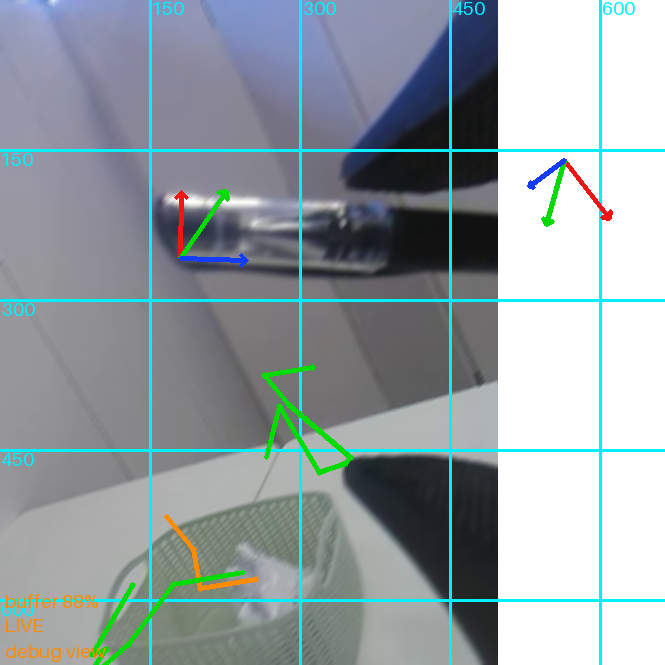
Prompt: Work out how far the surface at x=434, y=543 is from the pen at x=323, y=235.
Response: 0.05 metres

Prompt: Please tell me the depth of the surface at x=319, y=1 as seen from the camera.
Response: 1.58 metres

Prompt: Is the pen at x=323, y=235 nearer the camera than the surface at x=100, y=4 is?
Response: yes

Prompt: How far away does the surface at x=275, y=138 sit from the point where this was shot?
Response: 1.76 metres

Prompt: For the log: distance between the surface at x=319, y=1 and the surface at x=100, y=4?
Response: 0.65 metres

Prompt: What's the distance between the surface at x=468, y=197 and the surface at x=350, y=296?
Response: 0.45 metres

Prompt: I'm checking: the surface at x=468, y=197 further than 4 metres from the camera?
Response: no

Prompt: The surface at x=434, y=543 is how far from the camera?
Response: 0.09 metres

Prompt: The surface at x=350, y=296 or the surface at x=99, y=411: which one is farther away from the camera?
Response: the surface at x=350, y=296

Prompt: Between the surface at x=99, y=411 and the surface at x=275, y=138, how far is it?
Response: 0.94 metres

